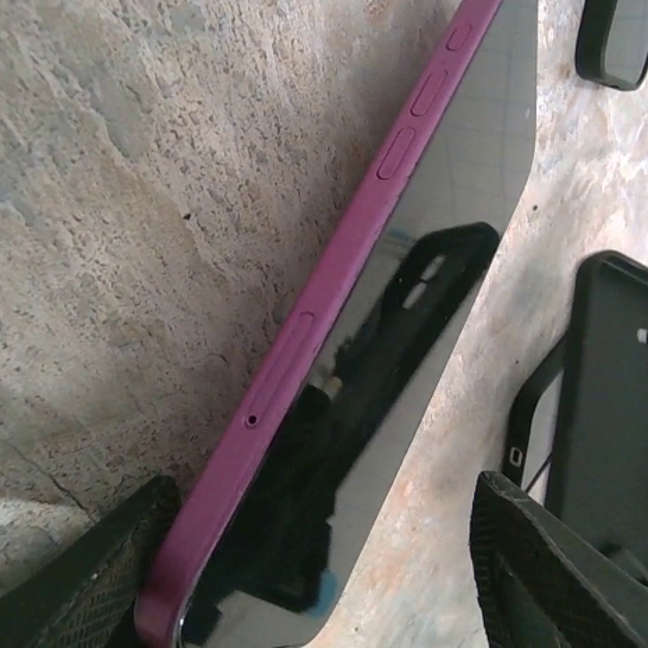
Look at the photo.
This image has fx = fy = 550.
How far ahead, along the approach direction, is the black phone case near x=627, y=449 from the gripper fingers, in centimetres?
8.8 cm
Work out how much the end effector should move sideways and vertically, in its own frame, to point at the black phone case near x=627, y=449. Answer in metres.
right by 0.114 m, down by 0.064 m
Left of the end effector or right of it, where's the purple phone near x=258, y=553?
left
